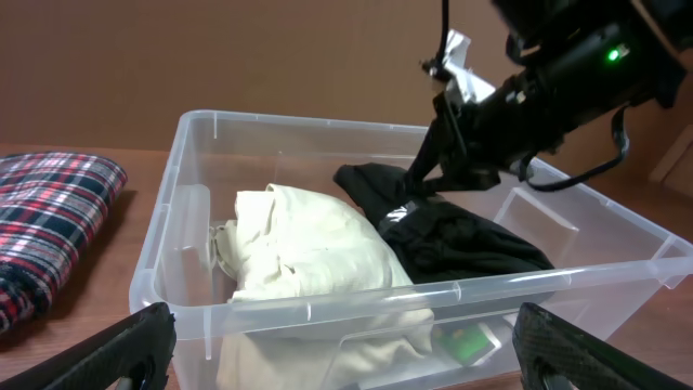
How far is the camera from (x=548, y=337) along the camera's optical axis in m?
0.08

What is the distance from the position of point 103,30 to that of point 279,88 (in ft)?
0.80

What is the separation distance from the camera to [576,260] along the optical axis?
1.168ft

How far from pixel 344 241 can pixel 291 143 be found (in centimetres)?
15.0

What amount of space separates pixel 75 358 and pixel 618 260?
0.39m

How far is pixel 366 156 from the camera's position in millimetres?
432

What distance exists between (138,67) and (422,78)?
1.466ft

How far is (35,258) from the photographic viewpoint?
268mm

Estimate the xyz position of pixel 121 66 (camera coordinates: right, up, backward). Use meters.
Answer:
(-0.320, 0.183, -0.492)

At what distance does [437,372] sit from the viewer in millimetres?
251

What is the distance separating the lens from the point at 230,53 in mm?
518

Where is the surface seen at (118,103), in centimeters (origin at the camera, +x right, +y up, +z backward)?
(-34.1, 13.7, -51.7)

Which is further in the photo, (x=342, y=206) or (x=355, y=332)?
(x=342, y=206)

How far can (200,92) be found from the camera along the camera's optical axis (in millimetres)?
538

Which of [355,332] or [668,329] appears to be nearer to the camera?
[355,332]

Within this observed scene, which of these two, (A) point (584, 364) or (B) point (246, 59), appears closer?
(A) point (584, 364)

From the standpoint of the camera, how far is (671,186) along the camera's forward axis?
2.880 ft
